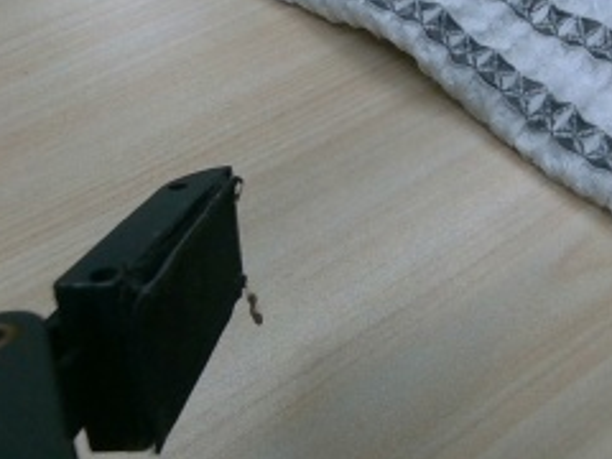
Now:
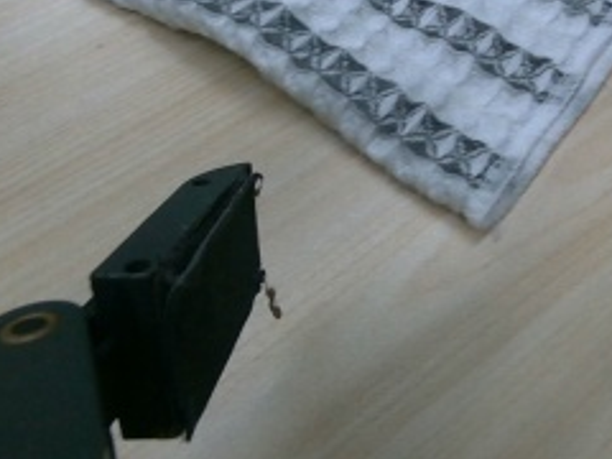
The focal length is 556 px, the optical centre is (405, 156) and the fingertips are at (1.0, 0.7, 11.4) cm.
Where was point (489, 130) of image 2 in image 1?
out of view
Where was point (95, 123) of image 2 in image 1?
[262, 100]
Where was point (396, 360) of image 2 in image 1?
[548, 333]
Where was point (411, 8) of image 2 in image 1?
[549, 18]
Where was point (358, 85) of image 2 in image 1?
[509, 83]
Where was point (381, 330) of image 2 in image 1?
[533, 305]
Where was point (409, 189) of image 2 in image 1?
[554, 181]
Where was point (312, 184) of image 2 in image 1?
[462, 170]
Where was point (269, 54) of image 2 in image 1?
[429, 49]
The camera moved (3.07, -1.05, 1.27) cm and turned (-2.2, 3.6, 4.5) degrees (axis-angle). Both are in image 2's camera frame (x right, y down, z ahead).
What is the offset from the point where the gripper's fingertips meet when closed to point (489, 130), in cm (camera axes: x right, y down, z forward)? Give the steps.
Match in image 1: out of view, so can't triangulate
Depth ≈ 15.2 cm
Right of the camera = (x − centre x) × depth ÷ focal length = (489 − 405) × 15.2 ÷ 556 = 2.3 cm
Down from the camera = (y − centre y) × depth ÷ focal length = (130 − 156) × 15.2 ÷ 556 = -0.7 cm
From the fingertips = (right, down, depth) − fingertips = (2.3, -0.7, 15.2) − (1.0, 0.7, 11.4) = (1.3, -1.4, 3.8) cm
Between the fingers? no
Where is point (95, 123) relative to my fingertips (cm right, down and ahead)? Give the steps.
Match in image 1: (262, 100)
Lens distortion: small
With the camera's turn undone = (262, 100) rotated by (2.2, -3.6, -4.5) degrees = (218, 90)
Disparity in x = 218 − 95 = 123 px
Pixels from centre = 218 − 405 = -187 px
Depth = (focal length × move right − pixels from centre × move ahead) ÷ disparity = (556 × 3.07 − (-187) × 1.27) ÷ 123 = (1706.92 − (-237.49)) ÷ 123 = 1944.41 ÷ 123 = 15.8 cm
Right of the camera = (x − centre x) × depth ÷ focal length = (95 − 405) × 15.8 ÷ 556 = -8.8 cm
Down from the camera = (y − centre y) × depth ÷ focal length = (123 − 156) × 15.8 ÷ 556 = -0.9 cm
From the fingertips = (right, down, depth) − fingertips = (-8.8, -0.9, 15.8) − (1.0, 0.7, 11.4) = (-9.8, -1.6, 4.4) cm
Between the fingers? no
